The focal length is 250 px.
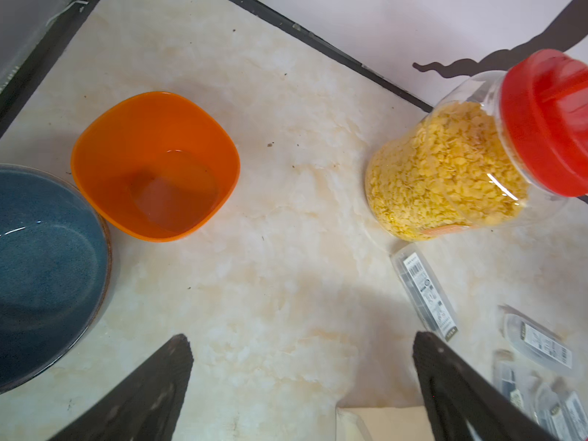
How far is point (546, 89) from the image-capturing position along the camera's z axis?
6.46 inches

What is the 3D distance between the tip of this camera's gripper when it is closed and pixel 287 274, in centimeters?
19.0

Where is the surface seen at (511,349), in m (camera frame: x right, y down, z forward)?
(0.322, 0.178, 0.364)

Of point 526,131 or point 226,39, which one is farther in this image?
point 226,39

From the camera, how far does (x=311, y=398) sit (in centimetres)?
26.9

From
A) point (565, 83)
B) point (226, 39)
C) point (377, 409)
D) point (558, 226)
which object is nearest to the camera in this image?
point (565, 83)

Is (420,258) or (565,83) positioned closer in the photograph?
(565,83)

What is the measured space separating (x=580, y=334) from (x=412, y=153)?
0.469 meters

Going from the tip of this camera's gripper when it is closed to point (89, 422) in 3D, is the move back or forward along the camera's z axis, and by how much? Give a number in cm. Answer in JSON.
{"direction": "back", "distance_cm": 3.4}

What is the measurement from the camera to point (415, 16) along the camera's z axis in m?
0.334

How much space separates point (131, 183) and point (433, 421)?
0.285 meters

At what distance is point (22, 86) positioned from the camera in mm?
246

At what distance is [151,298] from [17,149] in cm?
17.9

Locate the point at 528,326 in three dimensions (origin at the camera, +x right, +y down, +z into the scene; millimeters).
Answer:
(347, 147, 362)

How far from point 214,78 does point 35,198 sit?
212 millimetres

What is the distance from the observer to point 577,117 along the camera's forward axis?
160 mm

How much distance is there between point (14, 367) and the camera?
0.563 ft

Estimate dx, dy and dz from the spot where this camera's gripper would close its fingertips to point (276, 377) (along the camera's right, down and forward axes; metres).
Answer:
(-0.019, 0.105, 0.166)

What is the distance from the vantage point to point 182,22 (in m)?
0.307

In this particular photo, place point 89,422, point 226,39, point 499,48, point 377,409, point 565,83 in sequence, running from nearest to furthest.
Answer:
point 89,422
point 565,83
point 377,409
point 226,39
point 499,48

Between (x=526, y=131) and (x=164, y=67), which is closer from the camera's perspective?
(x=526, y=131)

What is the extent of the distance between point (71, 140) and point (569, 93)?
41.3 centimetres

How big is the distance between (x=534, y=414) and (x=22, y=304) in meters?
0.617

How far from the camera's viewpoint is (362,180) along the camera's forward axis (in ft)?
1.127

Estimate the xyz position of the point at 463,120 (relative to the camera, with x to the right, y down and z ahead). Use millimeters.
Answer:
(153, -85, 216)

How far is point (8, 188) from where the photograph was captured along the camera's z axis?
0.188 meters

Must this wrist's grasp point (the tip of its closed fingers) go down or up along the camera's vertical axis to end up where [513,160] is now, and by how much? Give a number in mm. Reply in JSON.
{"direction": "up", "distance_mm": 91}
